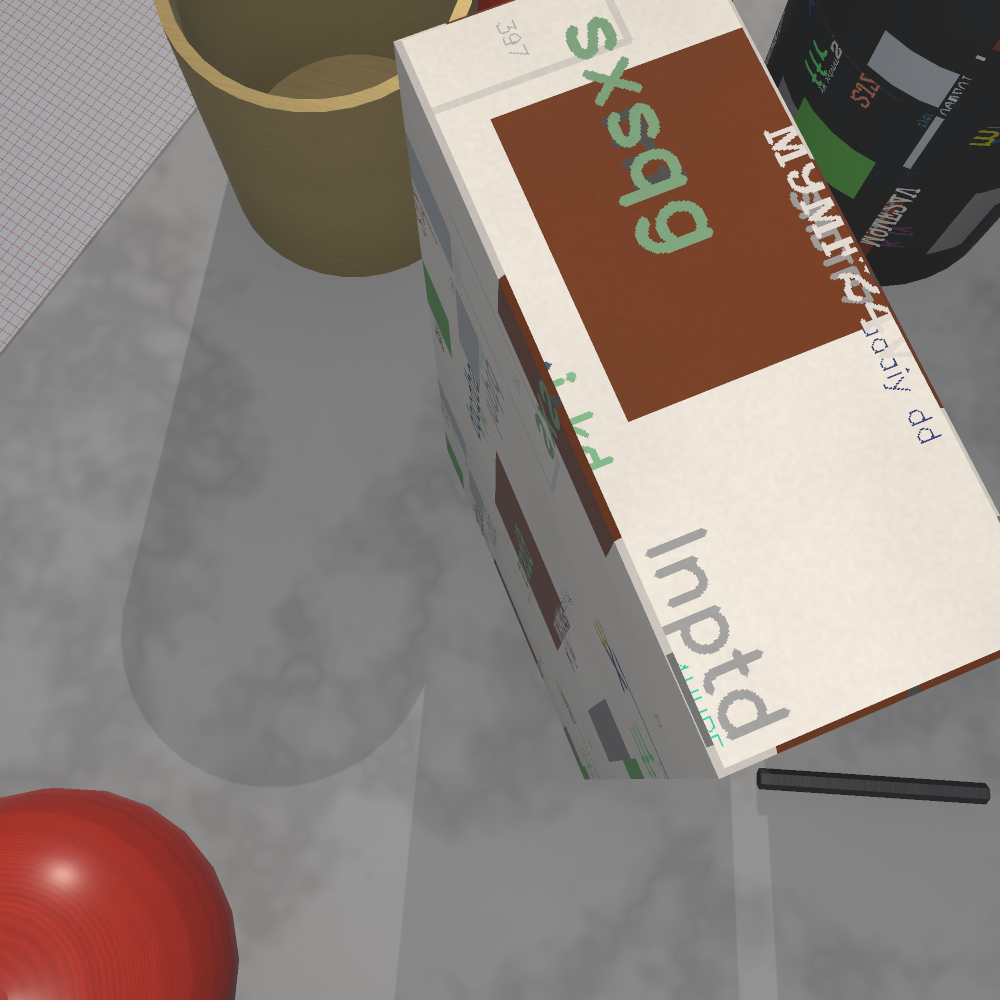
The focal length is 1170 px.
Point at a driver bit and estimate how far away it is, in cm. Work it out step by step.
Pixel: (872, 786)
Endpoints: (756, 778), (989, 794)
Span in the image = √((989 - 756)² + (794 - 778)²) = 234 px
Actual span ≈ 5.7 cm
Depth = focal length × actual span / span in the image = 1170 × 5.7 / 234 = 28.5 cm
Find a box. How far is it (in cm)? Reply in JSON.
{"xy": [681, 391], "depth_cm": 12.7}
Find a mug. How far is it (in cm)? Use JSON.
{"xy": [310, 151], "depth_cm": 25.6}
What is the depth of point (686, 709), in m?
0.121
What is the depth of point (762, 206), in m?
0.132
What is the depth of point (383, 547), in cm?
30.3
